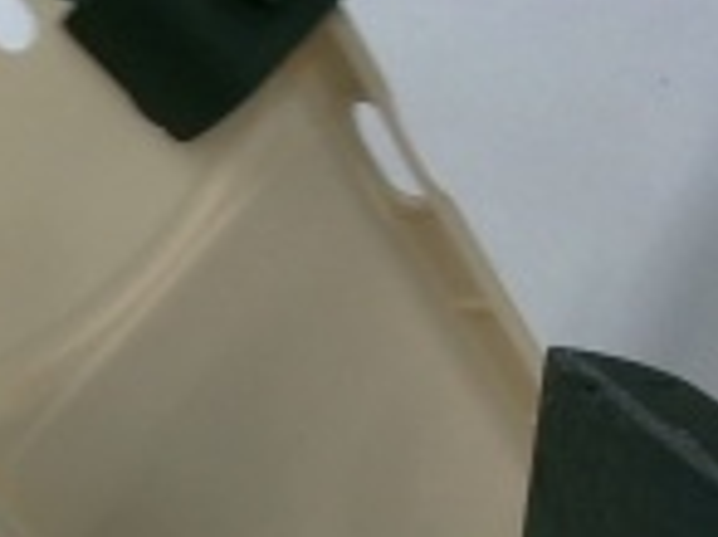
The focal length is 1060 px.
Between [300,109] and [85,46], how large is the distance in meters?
0.034

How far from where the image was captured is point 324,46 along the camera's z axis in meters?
0.151

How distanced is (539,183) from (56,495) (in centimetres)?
24.1

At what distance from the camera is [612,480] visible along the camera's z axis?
0.300ft

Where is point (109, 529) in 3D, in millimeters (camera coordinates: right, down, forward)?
(-32, 34, 132)

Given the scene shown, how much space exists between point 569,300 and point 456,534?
0.143 meters

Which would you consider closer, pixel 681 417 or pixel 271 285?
pixel 681 417

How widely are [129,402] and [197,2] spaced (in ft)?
0.167

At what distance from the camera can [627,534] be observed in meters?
0.089

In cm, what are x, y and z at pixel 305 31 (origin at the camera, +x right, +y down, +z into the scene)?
(-0.7, -3.0, 13.8)

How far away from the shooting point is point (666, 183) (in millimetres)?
338

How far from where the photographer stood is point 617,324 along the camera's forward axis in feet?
0.993

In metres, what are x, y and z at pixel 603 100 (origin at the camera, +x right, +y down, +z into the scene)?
(0.074, -0.053, 0.367)

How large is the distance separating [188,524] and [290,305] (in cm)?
3.4

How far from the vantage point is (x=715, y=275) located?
31.2 centimetres

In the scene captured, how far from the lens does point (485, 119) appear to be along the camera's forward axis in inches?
14.42

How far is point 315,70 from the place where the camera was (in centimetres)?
15.4

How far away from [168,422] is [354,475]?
0.035 metres

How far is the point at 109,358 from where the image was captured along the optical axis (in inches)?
5.21
